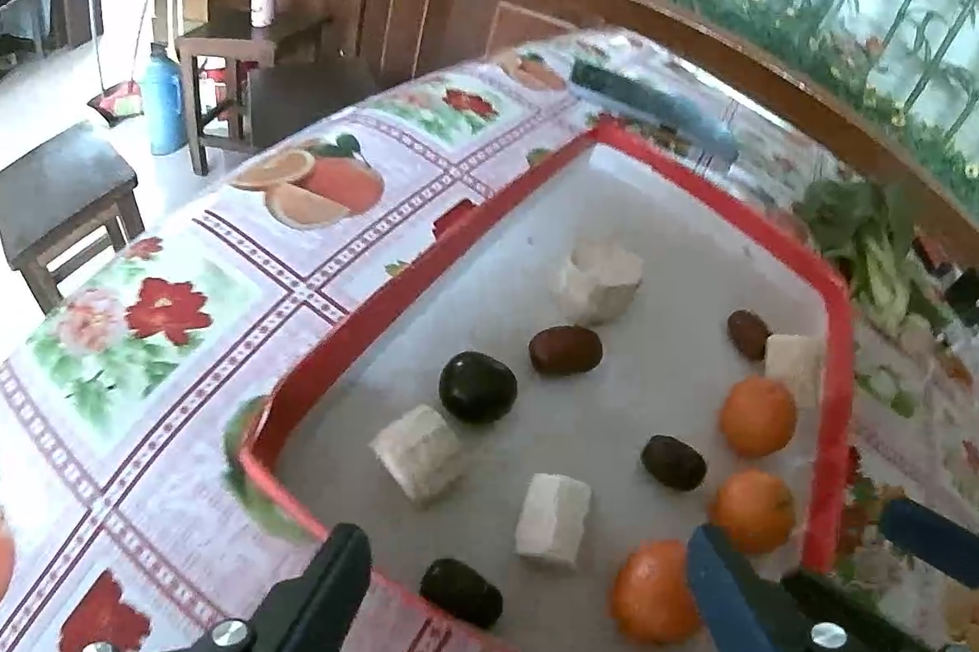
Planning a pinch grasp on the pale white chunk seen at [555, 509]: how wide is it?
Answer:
2.0 centimeters
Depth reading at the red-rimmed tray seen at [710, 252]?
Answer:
Close to 29.5 centimeters.
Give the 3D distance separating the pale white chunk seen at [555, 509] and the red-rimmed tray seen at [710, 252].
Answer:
That's roughly 21.7 centimeters.
